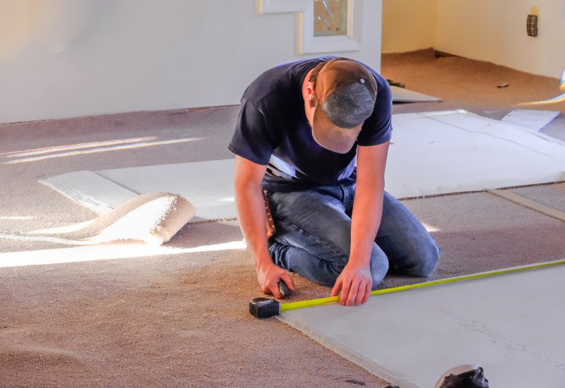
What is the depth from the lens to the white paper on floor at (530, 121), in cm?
629.7
